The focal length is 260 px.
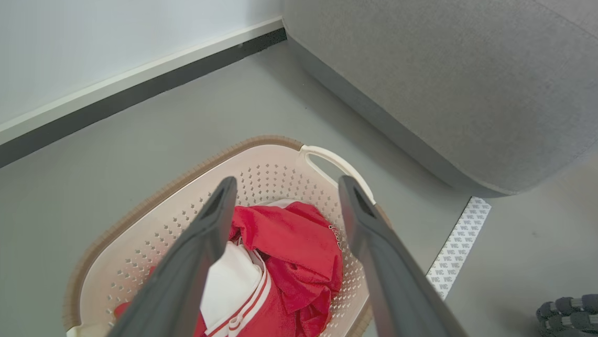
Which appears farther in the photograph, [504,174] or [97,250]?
[504,174]

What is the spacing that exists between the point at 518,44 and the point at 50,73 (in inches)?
24.20

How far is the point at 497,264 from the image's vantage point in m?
0.433

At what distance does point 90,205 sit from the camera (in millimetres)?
366

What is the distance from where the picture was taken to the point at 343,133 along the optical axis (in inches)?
20.83

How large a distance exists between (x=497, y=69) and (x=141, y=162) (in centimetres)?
52.5

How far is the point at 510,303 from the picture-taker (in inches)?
15.56

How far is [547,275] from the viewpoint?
1.410ft

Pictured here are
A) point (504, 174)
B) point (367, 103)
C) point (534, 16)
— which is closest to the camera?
point (534, 16)

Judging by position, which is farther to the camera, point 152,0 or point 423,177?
point 423,177

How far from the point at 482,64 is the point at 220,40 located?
47.0 cm

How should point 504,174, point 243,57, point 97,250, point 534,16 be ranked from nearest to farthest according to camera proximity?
1. point 97,250
2. point 534,16
3. point 504,174
4. point 243,57

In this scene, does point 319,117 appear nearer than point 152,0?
No

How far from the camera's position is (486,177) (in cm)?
37.6

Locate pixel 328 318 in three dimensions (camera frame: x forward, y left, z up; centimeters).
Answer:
(26.8, -3.2, -16.1)

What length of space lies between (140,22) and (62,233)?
34.8 cm

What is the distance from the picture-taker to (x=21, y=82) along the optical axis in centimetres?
32.7

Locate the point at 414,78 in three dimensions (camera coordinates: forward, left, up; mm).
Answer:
(372, -164, 127)

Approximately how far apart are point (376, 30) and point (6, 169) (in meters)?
0.619

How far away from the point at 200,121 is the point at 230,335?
1.257ft

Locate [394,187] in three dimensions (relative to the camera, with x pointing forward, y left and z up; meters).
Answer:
(0.480, -0.175, -0.036)

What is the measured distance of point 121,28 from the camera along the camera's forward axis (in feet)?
1.271

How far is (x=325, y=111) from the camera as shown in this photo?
0.554 metres
